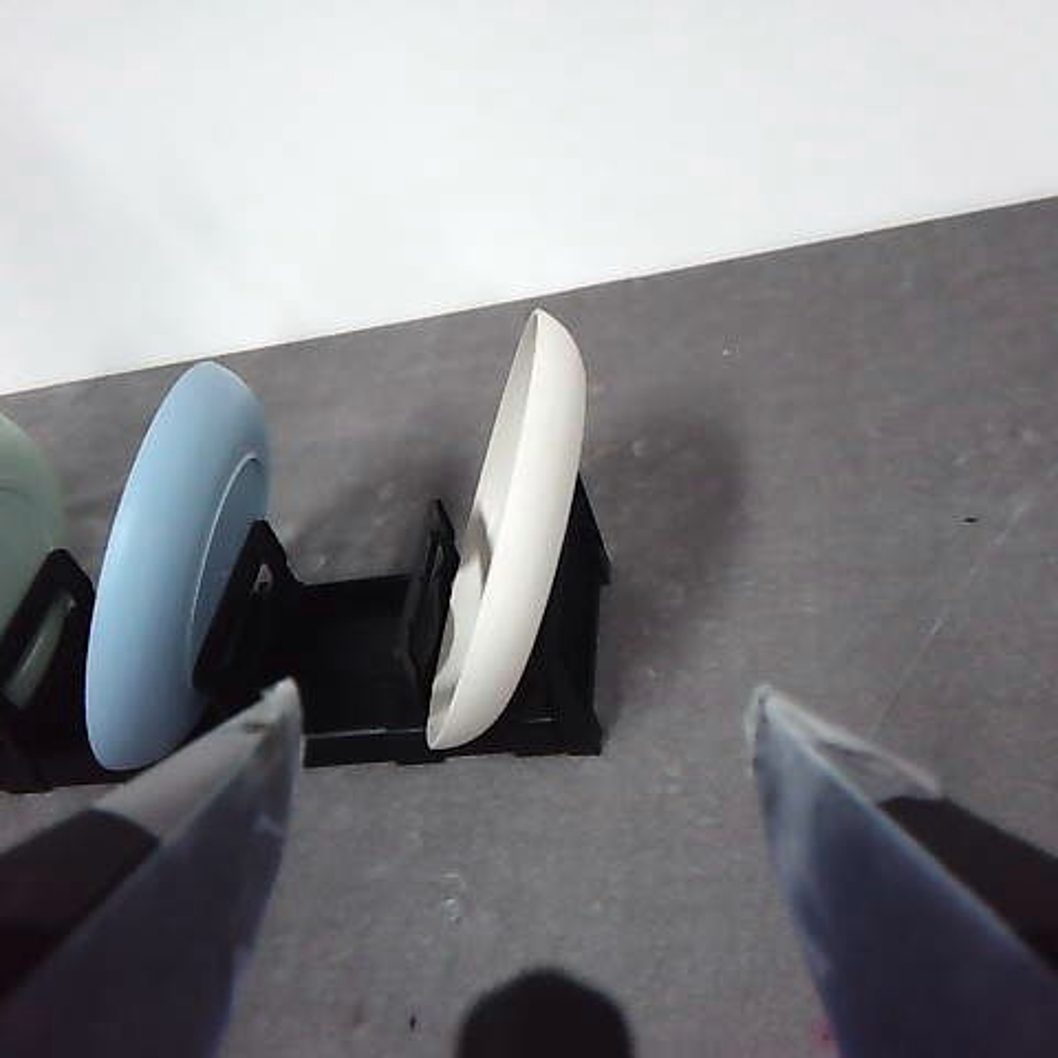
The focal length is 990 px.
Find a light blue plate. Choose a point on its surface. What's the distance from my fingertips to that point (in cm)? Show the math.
Where the fingertips would meet: pixel (528, 717), depth ≈ 13.4 cm
Light blue plate: pixel (195, 490), depth ≈ 41.7 cm
Ahead = object depth − fingertip depth = 41.7 − 13.4 = 28.3 cm
Right of the fingertips ≈ -14.0 cm
Down from the fingertips ≈ -4.1 cm
Distance = √(ahead² + right² + down²) = √(28.3² + (-14.0)² + (-4.1)²) = 31.8 cm
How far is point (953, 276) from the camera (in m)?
0.638
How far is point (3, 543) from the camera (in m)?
0.527
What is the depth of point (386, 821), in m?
0.471
